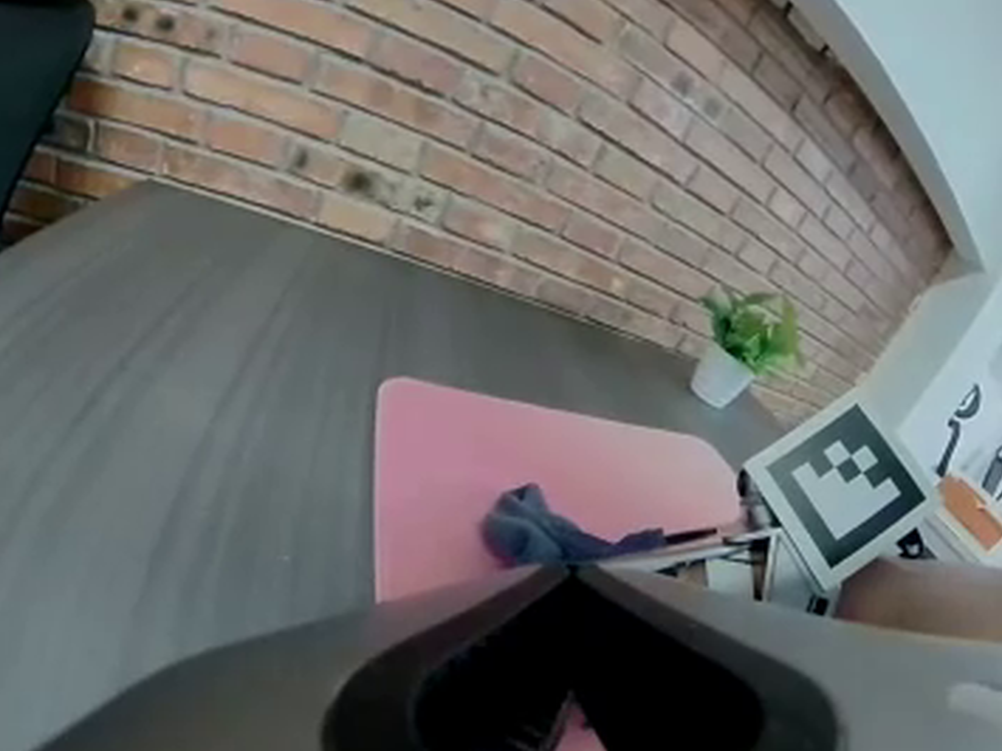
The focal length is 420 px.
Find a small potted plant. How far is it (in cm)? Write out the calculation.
Position in the image: (752, 328)
Edge pixels: (744, 387), (749, 294)
Size in pixels = sqrt((749 - 744)**2 + (387 - 294)**2) = 93 px
Actual size ~ 16.2 cm
Depth = focal length * actual size / size in pixels = 420 * 16.2 / 93 = 73.2 cm
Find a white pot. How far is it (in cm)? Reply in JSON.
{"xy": [721, 376], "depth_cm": 70.1}
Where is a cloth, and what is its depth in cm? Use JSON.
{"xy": [520, 529], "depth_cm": 22.3}
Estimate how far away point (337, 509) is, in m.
0.23
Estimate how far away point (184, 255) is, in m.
0.34
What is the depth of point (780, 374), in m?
1.07
